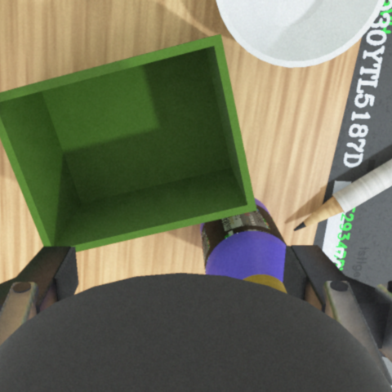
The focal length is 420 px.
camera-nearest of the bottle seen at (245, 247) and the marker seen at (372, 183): the bottle
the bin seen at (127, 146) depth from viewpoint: 11in
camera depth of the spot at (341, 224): 12in
